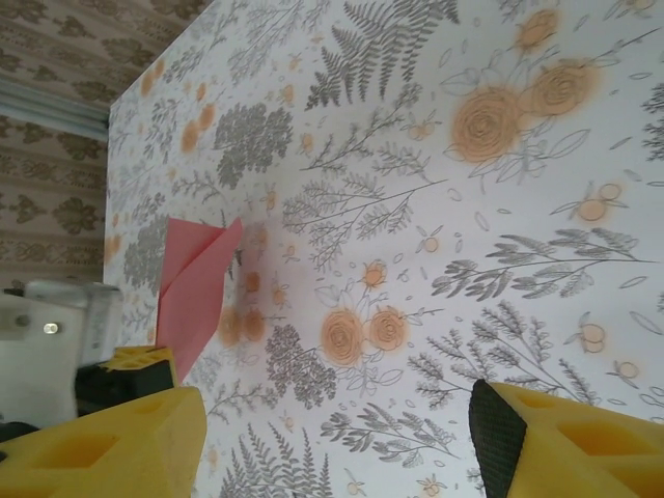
you're the gripper. is the paper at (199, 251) less than 40cm from your fingertips?

Yes.

